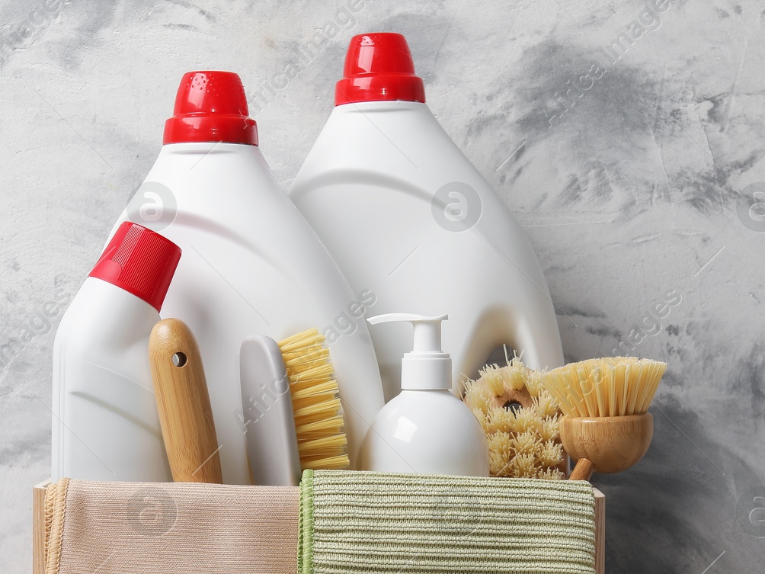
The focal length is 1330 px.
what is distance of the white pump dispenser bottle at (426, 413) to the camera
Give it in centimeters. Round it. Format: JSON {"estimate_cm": 83}
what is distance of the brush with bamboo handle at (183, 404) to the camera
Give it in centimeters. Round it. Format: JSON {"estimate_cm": 81}
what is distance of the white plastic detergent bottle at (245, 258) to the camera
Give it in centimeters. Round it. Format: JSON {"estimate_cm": 87}
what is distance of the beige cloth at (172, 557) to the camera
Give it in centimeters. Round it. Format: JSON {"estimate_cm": 79}
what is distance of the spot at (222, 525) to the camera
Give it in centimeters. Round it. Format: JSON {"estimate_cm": 79}
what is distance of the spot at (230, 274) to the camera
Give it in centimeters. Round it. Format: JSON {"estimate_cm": 87}
